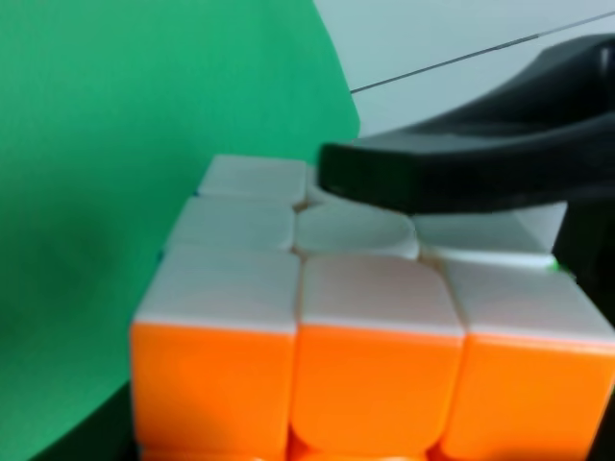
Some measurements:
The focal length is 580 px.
Prompt: Out of the spot at pixel (187, 62) and the spot at pixel (112, 57), which one is the farther away? Reply in plain English.
Response: The spot at pixel (187, 62) is more distant.

Prompt: Okay, the spot at pixel (370, 23) versus the spot at pixel (136, 210): which one's closer to the camera? Reply in plain English.
Response: The spot at pixel (136, 210).

Prompt: what is distance of the spot at pixel (575, 13) to the camera
Report lengths in metres. Reply in plain English.
Response: I'd say 0.684 m.

Prompt: how far away is the spot at pixel (121, 127) from the camera in this shot
Report lengths in metres. Reply in plain English.
Response: 0.378 m or so.

Prompt: Range to the spot at pixel (541, 13)? Report lengths in metres. Reply in plain English.
Response: 0.691 m.

